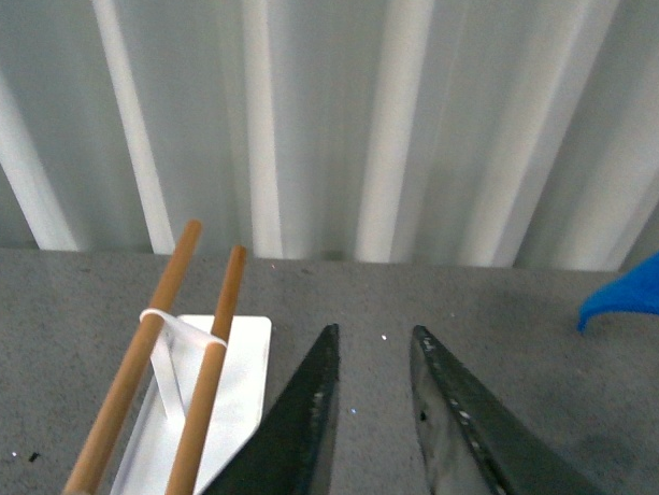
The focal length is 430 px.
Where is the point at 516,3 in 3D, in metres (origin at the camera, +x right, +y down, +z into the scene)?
(0.190, -0.247, 0.434)

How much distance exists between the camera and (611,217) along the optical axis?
1.834 ft

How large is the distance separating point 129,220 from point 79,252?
0.079 meters

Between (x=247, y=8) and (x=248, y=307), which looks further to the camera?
(x=248, y=307)

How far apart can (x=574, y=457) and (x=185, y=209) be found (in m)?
0.499

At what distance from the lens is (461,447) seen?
69 mm

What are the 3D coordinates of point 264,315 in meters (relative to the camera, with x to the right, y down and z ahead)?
(-0.075, 0.080, 0.500)

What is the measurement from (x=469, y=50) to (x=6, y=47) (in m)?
0.482

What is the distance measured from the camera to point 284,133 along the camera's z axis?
48.2 centimetres

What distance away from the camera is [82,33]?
0.446 m

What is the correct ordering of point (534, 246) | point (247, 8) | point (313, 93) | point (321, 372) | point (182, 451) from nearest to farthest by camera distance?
point (321, 372)
point (182, 451)
point (247, 8)
point (313, 93)
point (534, 246)

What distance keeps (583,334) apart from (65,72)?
0.667m

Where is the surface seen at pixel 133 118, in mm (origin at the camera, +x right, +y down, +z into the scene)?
(-213, -140, 467)

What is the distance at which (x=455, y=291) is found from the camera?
22.07 inches

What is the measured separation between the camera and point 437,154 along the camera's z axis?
0.532 metres

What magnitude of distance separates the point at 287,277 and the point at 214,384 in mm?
294

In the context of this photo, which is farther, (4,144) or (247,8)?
(4,144)

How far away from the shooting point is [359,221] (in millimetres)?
579

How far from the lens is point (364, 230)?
1.904 ft

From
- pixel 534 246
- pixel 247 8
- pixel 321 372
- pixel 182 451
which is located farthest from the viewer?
pixel 534 246

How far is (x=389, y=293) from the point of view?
54.8 centimetres

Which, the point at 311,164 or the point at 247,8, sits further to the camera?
the point at 311,164

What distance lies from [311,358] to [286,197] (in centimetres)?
45.9
